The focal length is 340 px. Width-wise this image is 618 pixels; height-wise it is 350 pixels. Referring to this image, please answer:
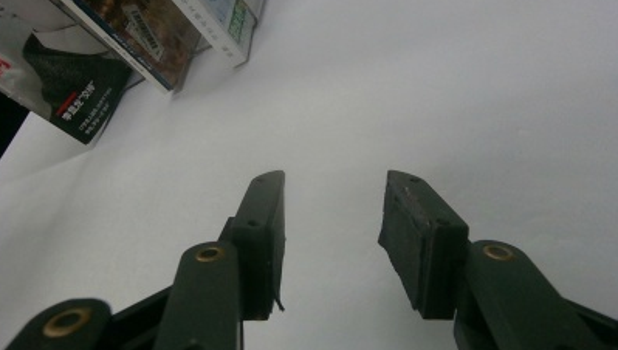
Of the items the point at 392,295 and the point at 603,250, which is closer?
the point at 603,250

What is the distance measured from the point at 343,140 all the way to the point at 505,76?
7.9cm

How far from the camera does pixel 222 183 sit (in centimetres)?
21.4

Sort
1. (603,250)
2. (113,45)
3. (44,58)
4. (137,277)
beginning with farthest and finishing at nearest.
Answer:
1. (44,58)
2. (113,45)
3. (137,277)
4. (603,250)

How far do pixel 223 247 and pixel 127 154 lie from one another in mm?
280

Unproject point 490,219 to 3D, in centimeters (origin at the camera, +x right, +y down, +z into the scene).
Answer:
(6.6, 1.6, 12.3)

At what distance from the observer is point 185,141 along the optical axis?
0.262 meters

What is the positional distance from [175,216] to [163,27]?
185mm

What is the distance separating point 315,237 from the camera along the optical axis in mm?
157

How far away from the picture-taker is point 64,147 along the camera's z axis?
40.5 centimetres

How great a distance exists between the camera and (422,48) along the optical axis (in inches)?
7.11

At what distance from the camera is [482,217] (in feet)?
0.408

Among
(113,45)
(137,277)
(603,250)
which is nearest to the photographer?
(603,250)

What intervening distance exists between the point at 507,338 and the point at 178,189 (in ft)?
0.733

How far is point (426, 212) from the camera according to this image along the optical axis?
2.98 inches

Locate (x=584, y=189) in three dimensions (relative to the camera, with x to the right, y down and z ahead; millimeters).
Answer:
(92, 5, 112)

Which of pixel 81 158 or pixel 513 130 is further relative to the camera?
pixel 81 158

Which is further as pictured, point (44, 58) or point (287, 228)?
point (44, 58)

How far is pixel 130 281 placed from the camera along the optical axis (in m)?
0.216

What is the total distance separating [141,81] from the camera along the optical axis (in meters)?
0.375

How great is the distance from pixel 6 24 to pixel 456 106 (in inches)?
14.86

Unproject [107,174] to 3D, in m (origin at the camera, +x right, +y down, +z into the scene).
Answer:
(-0.187, -0.001, 0.309)

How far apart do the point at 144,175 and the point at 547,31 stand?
275 millimetres
